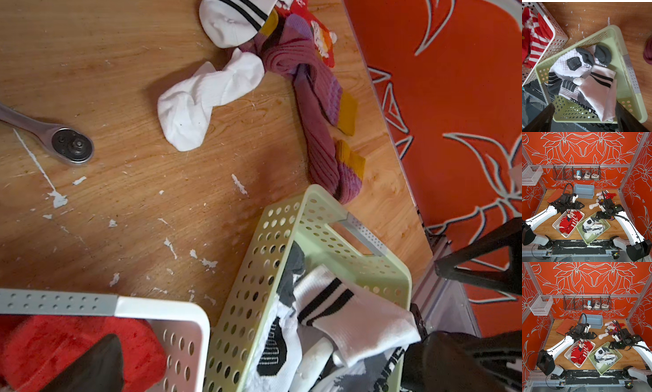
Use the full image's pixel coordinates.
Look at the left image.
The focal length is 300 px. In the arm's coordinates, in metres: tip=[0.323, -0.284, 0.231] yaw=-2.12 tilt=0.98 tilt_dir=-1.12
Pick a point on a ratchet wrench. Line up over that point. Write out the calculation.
Ratchet wrench: at (25, 118)
Going straight down, the gripper lands at: (148, 313)
Offset right in the picture ≈ -0.086 m
Offset up in the picture ≈ 0.129 m
Picture right, in the arm's axes = (cos(yaw), sin(yaw)) = (cos(-2.12), sin(-2.12)) = (-0.522, -0.853)
Picture up, in the arm's axes = (-sin(yaw), cos(yaw)) = (0.853, -0.522)
Move = offset right * picture right + offset up * picture up = -0.086 * (-0.522, -0.853) + 0.129 * (0.853, -0.522) = (0.155, 0.006) m
New position = tip + move = (0.323, -0.284) + (0.155, 0.006) = (0.478, -0.278) m
Length of the move = sqrt(0.155^2 + 0.006^2) = 0.155 m
Lined up to begin with (within 0.02 m)? 0.155 >= 0.02, so no
